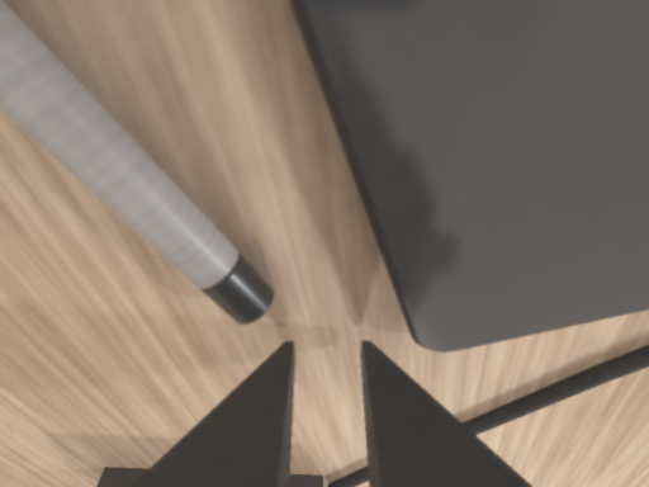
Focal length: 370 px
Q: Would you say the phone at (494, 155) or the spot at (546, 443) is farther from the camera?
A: spot at (546, 443)
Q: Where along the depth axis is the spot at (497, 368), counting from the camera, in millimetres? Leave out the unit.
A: 113
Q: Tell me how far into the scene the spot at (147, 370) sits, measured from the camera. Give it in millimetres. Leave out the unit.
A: 112
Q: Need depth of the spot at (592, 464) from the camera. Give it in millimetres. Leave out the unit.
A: 156
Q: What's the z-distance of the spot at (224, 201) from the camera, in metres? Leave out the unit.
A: 0.076
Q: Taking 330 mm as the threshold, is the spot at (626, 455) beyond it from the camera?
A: Nope
